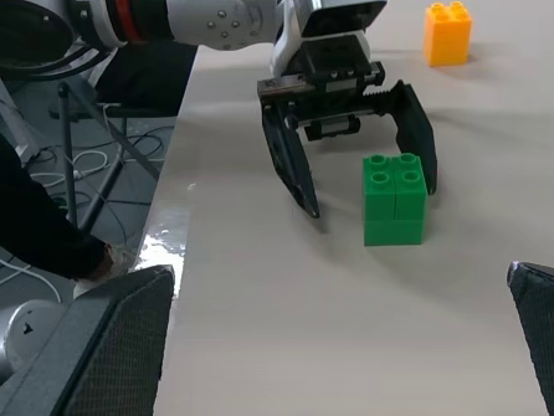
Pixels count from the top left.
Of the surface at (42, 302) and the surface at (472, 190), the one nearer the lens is the surface at (472, 190).
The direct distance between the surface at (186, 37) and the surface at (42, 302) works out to 24 cm.
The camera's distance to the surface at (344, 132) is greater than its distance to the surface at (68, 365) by 26 cm.
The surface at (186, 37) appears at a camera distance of 34 cm.
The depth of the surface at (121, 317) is 7 cm.
